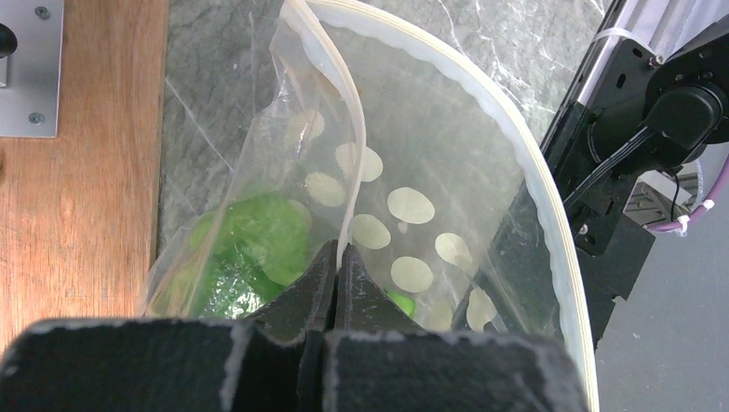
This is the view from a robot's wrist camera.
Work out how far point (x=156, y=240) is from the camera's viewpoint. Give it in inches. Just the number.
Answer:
11.2
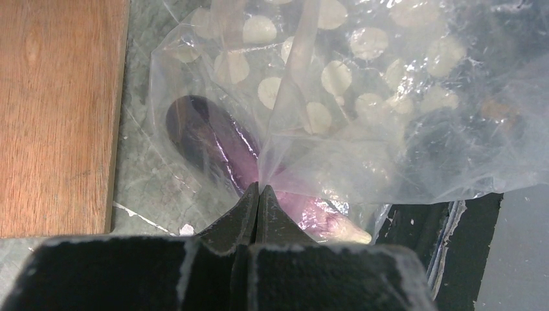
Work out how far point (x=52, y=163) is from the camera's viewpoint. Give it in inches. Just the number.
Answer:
7.0
